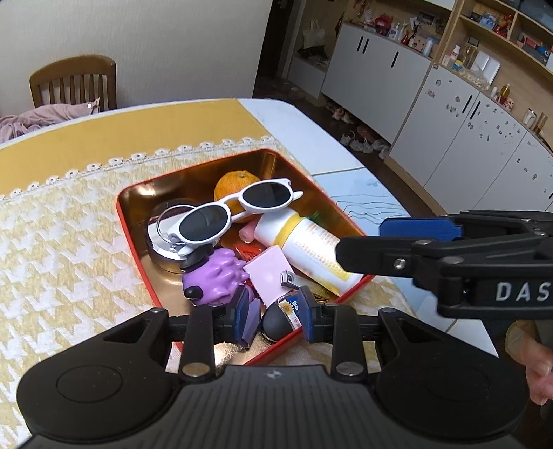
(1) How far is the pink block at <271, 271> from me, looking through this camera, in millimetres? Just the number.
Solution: 220
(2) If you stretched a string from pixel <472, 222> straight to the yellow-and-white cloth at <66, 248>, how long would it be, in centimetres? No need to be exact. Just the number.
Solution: 36
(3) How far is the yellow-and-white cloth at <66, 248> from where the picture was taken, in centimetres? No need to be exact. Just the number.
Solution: 22
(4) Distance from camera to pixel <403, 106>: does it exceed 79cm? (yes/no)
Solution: Yes.
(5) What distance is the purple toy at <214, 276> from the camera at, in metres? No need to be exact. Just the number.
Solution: 0.19
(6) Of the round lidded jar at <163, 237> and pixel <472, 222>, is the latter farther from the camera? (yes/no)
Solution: No.
